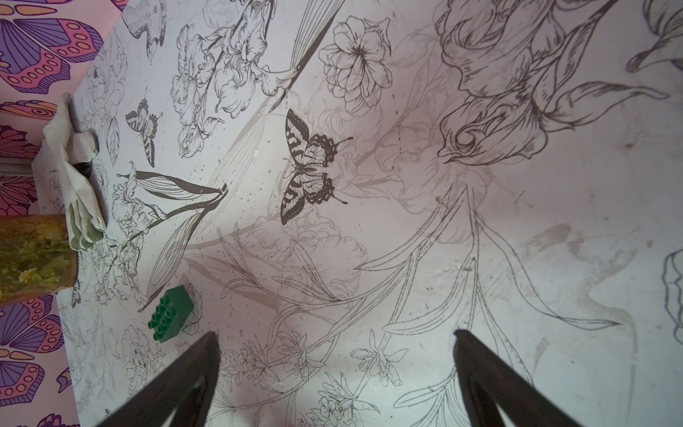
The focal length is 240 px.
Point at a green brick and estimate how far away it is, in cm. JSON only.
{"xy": [174, 309], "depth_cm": 27.8}
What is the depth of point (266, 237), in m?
0.227
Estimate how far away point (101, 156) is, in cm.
38.8
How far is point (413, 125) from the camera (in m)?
0.157
